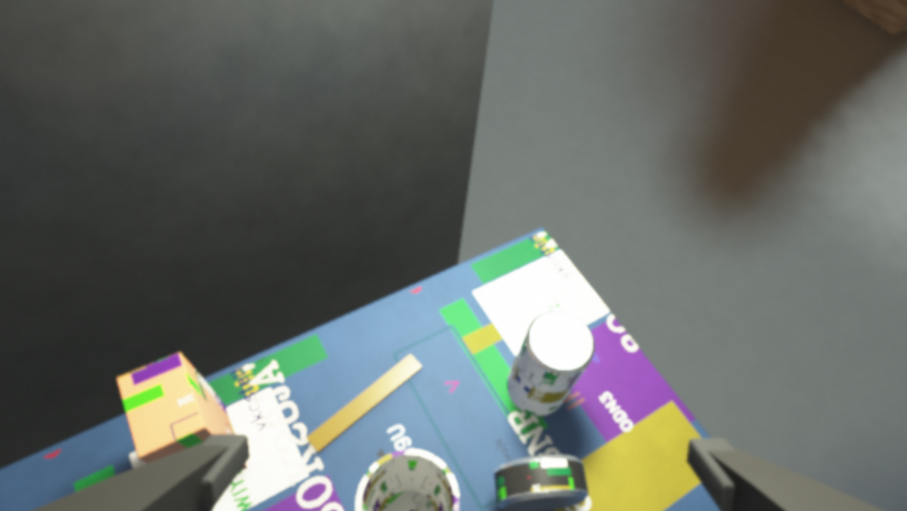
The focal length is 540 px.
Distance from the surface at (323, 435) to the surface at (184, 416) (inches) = 6.1
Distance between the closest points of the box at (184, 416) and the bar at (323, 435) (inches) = 2.3
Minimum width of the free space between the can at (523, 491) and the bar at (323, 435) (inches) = 5.5
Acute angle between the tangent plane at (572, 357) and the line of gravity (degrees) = 90
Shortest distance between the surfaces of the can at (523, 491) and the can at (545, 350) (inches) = 2.4
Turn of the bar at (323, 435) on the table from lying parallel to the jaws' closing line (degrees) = 45
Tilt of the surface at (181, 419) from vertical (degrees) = 90
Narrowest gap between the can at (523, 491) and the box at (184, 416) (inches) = 9.3
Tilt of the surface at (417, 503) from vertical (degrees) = 89
